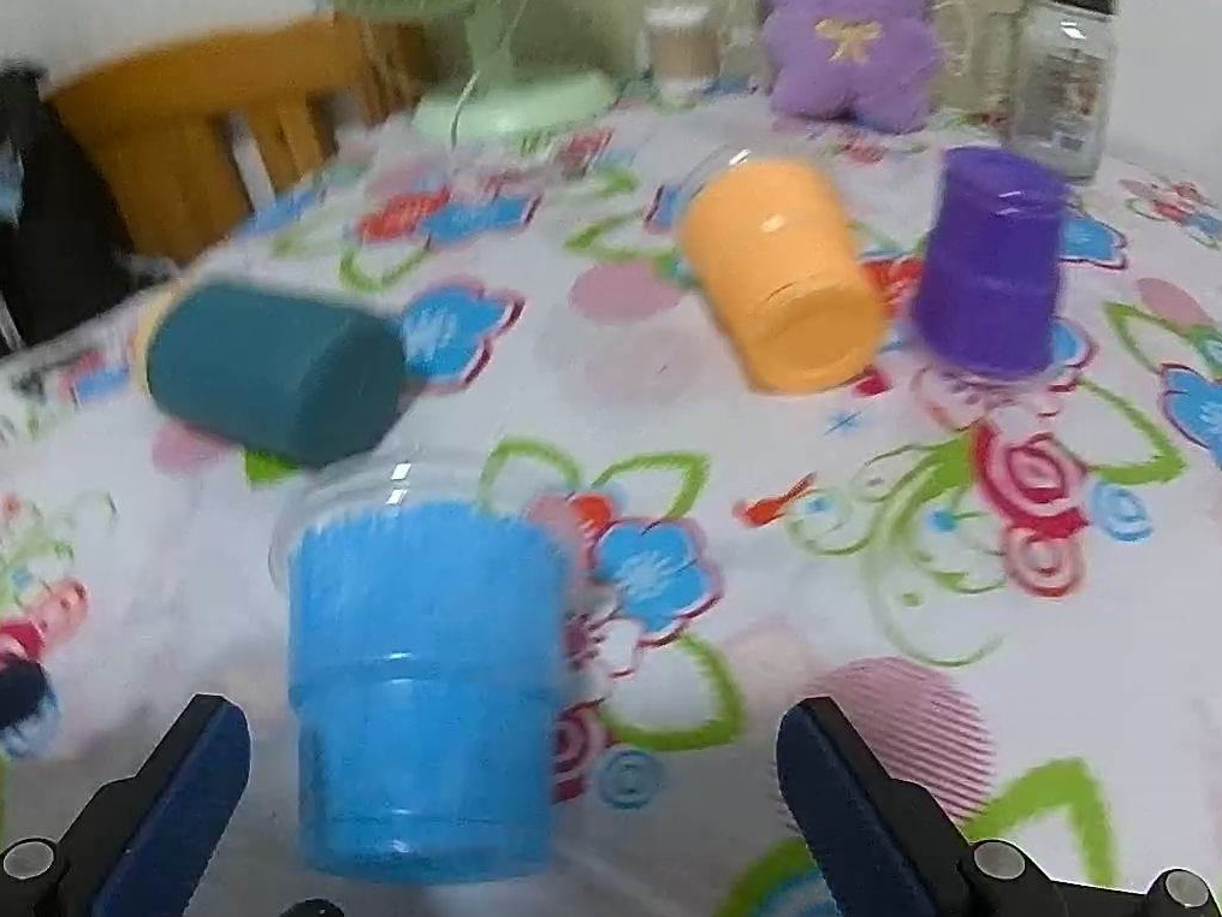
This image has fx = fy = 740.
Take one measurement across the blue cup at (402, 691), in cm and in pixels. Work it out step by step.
True size ~ 5.8 cm
Endpoints: (288, 691), (564, 691)
Apparent size = 564 - 288 = 276 px
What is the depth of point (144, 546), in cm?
26.4
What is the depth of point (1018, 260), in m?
0.210
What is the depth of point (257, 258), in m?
0.435
